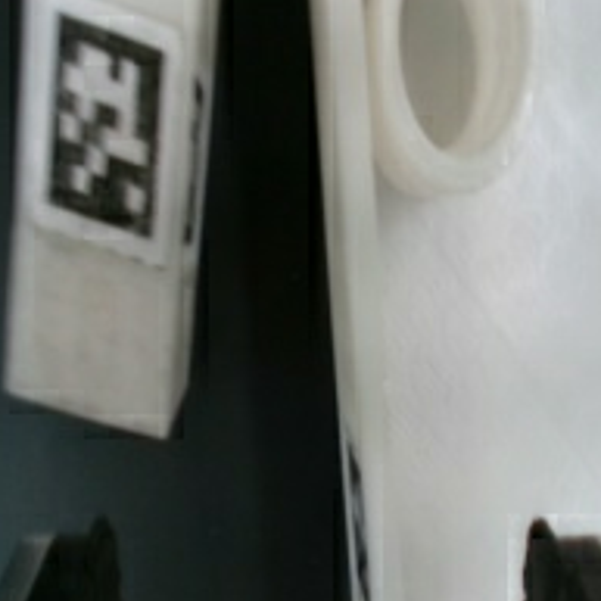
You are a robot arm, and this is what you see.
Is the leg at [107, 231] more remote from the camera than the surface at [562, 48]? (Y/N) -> N
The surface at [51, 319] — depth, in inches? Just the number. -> 3.5
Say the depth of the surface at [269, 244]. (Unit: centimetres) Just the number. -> 12.0
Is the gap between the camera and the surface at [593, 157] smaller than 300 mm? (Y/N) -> Y
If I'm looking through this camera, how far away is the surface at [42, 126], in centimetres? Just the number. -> 8.7
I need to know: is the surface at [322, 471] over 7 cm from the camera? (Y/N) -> Y
